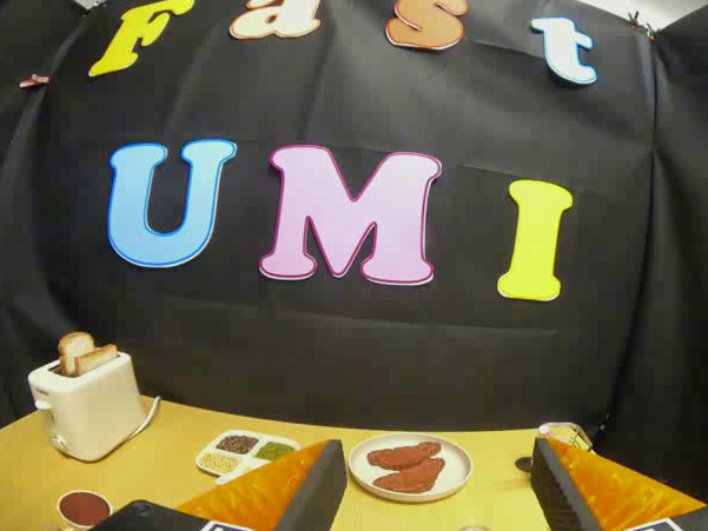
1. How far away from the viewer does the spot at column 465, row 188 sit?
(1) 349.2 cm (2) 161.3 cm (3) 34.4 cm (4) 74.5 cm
(4) 74.5 cm
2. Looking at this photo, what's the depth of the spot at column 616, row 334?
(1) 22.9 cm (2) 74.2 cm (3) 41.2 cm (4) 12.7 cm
(2) 74.2 cm
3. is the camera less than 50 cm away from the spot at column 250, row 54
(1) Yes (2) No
(2) No
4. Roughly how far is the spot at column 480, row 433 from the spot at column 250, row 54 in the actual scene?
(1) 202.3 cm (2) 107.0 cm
(2) 107.0 cm
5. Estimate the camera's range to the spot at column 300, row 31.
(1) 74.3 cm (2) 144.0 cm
(1) 74.3 cm
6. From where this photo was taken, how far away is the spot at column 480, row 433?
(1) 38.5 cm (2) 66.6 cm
(2) 66.6 cm
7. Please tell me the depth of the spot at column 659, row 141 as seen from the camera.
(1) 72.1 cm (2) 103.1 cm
(1) 72.1 cm
